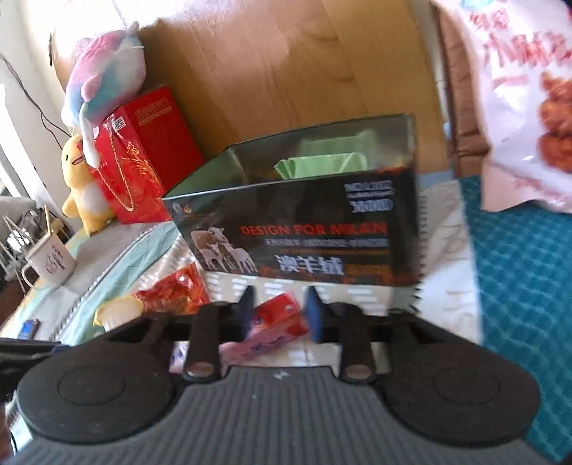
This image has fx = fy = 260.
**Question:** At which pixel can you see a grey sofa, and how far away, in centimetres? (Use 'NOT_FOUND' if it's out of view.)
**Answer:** NOT_FOUND

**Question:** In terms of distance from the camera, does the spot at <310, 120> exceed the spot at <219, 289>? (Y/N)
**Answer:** Y

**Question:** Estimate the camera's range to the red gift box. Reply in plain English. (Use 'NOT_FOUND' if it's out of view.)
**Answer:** Its depth is about 33.1 cm.

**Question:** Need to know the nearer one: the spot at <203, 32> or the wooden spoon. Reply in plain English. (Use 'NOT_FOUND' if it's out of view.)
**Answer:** NOT_FOUND

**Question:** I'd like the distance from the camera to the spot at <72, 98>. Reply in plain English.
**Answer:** I'd estimate 25.6 cm.

